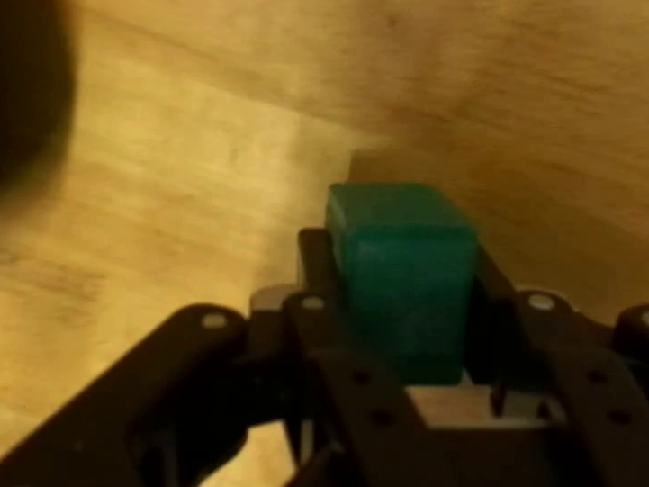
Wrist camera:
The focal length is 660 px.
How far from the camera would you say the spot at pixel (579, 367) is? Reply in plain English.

The distance from the camera to the spot at pixel (579, 367) comes out to 101 mm.

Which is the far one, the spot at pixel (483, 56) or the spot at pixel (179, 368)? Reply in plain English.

Between the spot at pixel (483, 56) and the spot at pixel (179, 368), the object deeper in the scene is the spot at pixel (483, 56).

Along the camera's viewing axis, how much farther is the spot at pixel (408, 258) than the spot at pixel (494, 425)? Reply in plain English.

From the camera, the spot at pixel (408, 258) is more distant than the spot at pixel (494, 425) by 41 mm.

